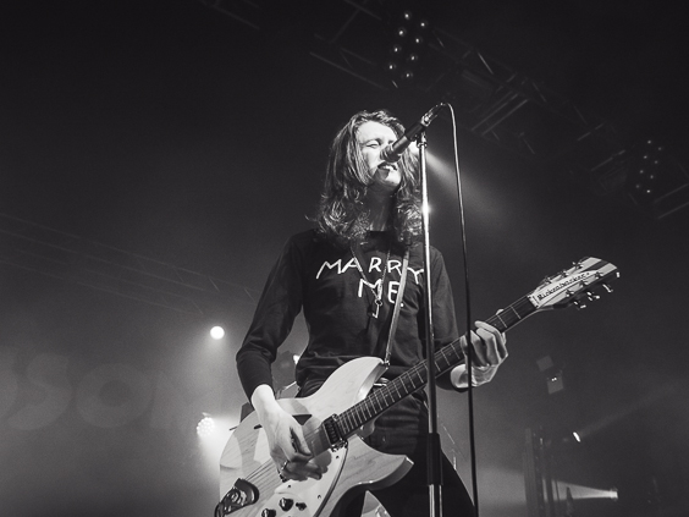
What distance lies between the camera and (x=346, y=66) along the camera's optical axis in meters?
6.74

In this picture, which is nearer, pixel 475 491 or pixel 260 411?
pixel 475 491

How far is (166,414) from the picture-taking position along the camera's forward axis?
11.2 metres

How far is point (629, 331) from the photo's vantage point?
8.67 meters

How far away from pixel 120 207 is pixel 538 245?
6.72 m

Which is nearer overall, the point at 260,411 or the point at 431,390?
the point at 431,390

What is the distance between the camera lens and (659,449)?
7932mm

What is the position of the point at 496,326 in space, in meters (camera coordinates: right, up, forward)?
(0.59, -0.27, 2.27)

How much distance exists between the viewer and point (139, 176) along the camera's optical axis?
28.8 feet

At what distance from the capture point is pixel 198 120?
25.5 feet

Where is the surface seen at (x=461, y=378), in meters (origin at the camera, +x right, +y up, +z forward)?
(0.46, -0.47, 2.32)

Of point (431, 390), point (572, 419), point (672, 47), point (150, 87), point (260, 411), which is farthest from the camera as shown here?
point (572, 419)

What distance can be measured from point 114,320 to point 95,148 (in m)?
4.18

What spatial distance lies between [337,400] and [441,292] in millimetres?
723

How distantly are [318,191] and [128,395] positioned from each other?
5.58 m

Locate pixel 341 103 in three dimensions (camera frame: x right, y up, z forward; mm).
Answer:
(-37, 2003, 7492)

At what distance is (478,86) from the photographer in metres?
6.96

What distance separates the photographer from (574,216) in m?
8.68

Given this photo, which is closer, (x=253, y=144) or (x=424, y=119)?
(x=424, y=119)

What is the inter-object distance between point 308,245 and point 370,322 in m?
0.52

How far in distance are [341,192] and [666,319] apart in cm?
694

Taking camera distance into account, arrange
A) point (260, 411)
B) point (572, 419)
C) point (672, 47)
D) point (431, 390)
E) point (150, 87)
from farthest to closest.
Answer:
1. point (572, 419)
2. point (150, 87)
3. point (672, 47)
4. point (260, 411)
5. point (431, 390)

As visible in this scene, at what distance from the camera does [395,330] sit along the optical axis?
2344mm
